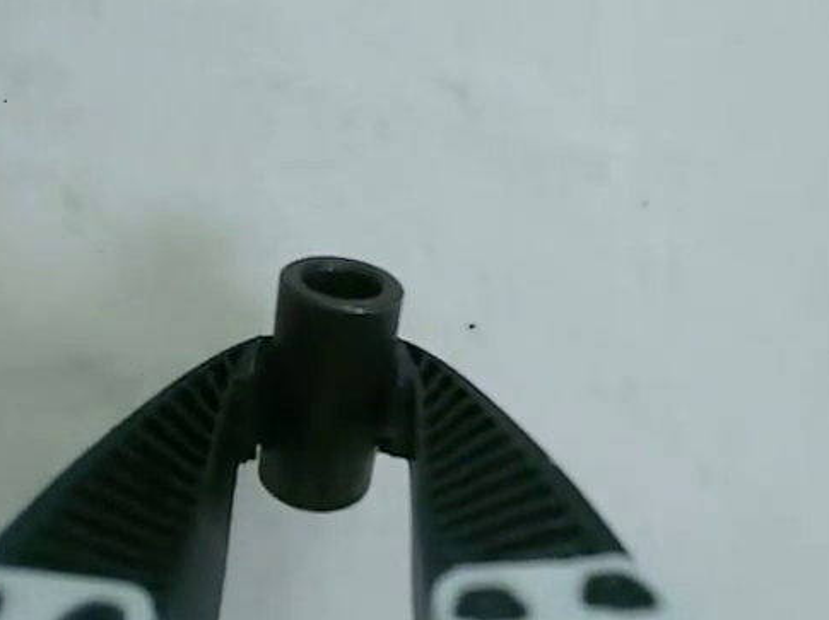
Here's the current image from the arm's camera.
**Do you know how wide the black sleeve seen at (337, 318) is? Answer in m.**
0.021 m

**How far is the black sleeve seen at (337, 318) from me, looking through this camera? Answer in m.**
0.113 m

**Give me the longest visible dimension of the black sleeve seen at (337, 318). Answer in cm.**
4.1 cm

